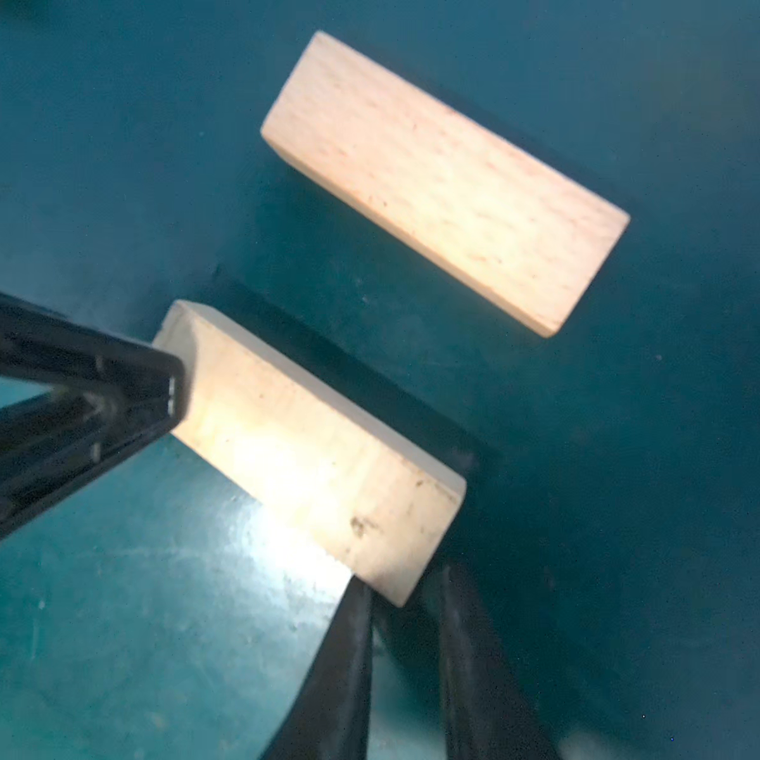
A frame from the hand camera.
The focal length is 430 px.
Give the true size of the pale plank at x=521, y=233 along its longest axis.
7.6 cm
